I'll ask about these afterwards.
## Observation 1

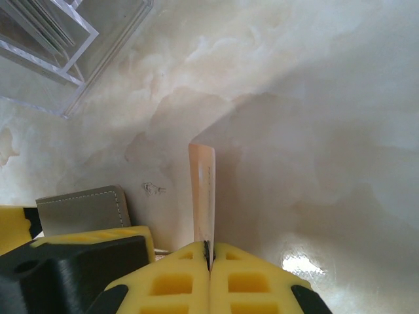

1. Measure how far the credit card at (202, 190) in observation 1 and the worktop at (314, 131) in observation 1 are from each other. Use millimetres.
approx. 56 mm
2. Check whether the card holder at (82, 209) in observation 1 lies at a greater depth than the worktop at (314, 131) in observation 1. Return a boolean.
true
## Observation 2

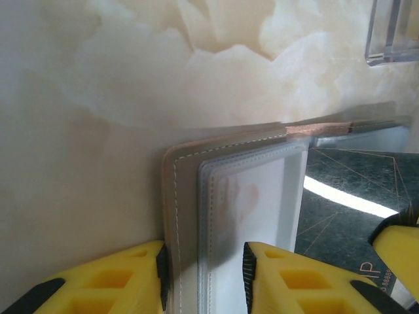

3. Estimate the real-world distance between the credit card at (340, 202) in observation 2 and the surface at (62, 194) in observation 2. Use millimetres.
approx. 114 mm
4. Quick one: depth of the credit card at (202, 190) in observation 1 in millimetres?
approx. 122 mm
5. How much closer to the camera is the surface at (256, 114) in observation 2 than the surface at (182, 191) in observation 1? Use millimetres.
29 mm
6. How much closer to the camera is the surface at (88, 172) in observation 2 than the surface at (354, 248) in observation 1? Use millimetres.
23 mm
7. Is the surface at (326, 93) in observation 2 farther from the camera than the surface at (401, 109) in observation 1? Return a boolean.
true
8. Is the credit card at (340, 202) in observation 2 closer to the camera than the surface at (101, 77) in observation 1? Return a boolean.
true
